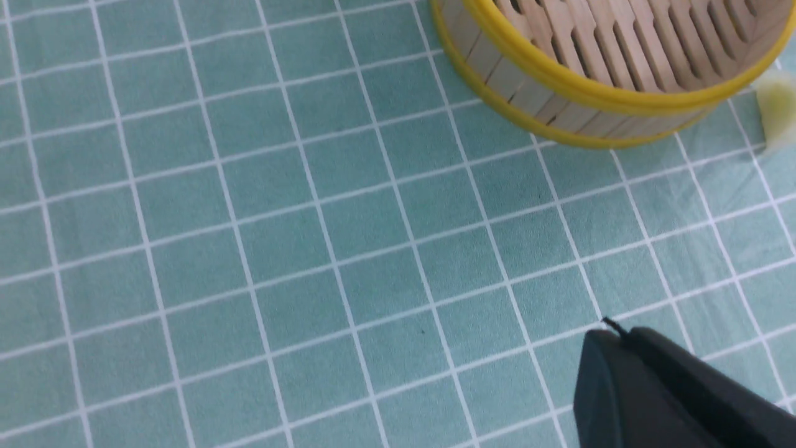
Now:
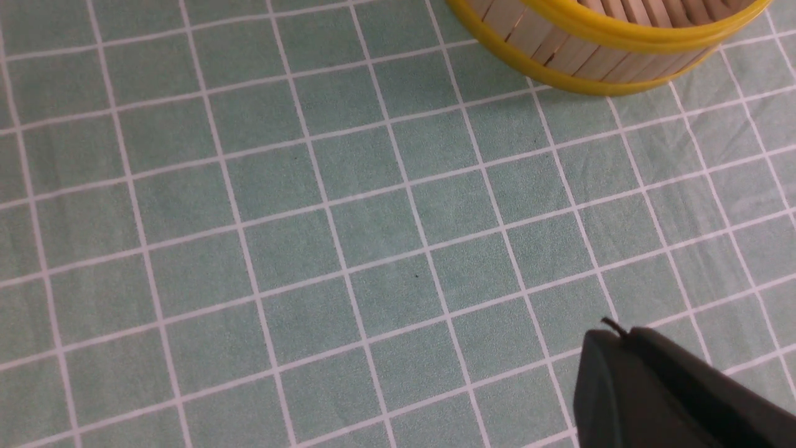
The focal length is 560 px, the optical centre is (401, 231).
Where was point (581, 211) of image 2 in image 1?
[585, 265]
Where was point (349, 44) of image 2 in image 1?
[358, 108]
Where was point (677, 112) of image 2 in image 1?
[682, 163]
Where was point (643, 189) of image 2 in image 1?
[648, 241]
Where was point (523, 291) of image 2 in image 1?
[529, 346]
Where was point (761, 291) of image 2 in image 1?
[768, 339]
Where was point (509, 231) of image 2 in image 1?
[513, 286]
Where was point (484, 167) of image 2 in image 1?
[488, 223]
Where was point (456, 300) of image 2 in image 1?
[463, 356]
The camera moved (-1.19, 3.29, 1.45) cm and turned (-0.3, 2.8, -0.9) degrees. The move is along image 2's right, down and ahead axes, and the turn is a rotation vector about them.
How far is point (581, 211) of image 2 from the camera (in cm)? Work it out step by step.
In image 1: (585, 265)
Lens distortion: small
With the camera's turn undone = (585, 265) rotated by (0.3, -2.8, 0.9) degrees = (555, 264)
Parallax in y = 264 - 211 = 53 px
Pixels from centre = 264 - 231 = 33 px
Depth = (focal length * move down - pixels from centre * move ahead) / parallax = (560 * 3.29 - 33 * 1.45) / 53 = (1842.4 - 47.85) / 53 = 1794.55 / 53 = 33.9 cm
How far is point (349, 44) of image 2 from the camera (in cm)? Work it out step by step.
In image 1: (358, 108)
Lens distortion: small
With the camera's turn undone = (358, 108) rotated by (0.3, -2.8, 0.9) degrees = (332, 103)
Parallax in y = 103 - 44 = 59 px
Pixels from centre = 103 - 231 = -128 px
Depth = (focal length * move down - pixels from centre * move ahead) / parallax = (560 * 3.29 - (-128) * 1.45) / 59 = (1842.4 - (-185.6)) / 59 = 2028 / 59 = 34.4 cm
